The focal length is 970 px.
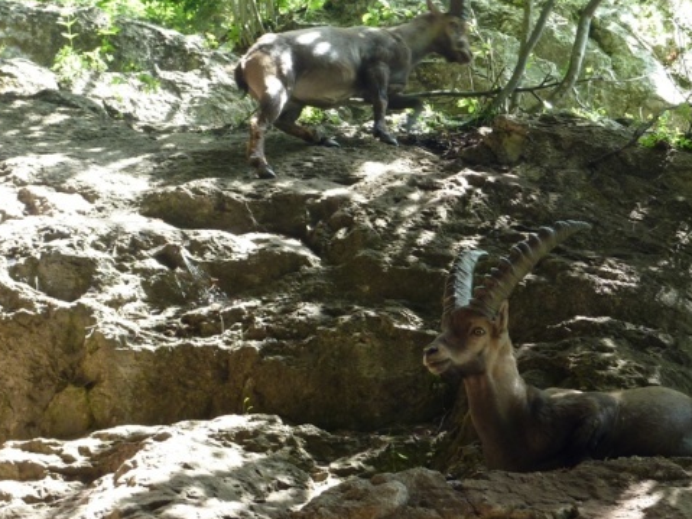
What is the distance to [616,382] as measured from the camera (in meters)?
6.06

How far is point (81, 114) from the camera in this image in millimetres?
10548

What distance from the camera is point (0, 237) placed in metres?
7.15

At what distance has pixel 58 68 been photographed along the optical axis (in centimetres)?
1193

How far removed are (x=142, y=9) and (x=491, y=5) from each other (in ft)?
24.4

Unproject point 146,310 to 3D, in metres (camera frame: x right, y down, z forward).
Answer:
(-1.39, 0.35, 6.88)

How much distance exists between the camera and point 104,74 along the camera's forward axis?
12.1m

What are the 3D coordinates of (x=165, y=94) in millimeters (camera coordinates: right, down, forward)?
(-2233, -2044, 12057)

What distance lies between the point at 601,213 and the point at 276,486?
4294mm

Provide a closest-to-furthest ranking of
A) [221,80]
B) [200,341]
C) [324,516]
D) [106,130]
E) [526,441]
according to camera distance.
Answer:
[324,516] → [526,441] → [200,341] → [106,130] → [221,80]

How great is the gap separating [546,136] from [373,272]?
3.03 meters

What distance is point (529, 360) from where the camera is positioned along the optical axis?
6512 millimetres

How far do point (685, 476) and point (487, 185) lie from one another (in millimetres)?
4256

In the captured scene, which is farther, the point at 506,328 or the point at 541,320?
the point at 541,320

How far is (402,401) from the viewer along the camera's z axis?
648 cm

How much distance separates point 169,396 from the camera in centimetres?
641

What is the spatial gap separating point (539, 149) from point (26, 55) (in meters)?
7.08

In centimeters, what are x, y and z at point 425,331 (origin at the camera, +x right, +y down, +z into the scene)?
(55, 50, 667)

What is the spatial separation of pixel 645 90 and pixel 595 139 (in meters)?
6.43

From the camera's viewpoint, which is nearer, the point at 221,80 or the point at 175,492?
the point at 175,492

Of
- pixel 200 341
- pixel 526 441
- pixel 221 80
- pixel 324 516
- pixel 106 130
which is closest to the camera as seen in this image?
pixel 324 516

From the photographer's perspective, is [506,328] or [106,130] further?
[106,130]

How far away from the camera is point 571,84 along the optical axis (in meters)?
10.9
